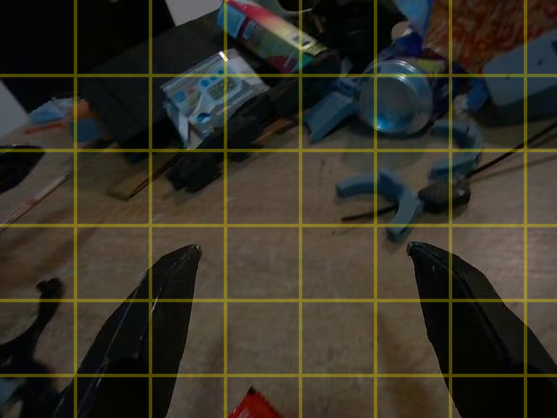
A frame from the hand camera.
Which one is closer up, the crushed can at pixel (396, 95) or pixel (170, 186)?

the crushed can at pixel (396, 95)

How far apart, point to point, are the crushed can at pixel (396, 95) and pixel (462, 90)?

9.0 centimeters

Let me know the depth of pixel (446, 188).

20.8 centimeters

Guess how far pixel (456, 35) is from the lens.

26.8 centimeters

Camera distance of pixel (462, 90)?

30.5 centimeters

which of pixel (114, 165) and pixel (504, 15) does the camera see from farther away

pixel (114, 165)

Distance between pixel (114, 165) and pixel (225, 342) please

30.2 centimeters

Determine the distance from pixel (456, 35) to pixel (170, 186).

26.9 centimeters

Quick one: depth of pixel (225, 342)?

18.0 centimeters

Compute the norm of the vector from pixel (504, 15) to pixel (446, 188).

15.8 centimeters

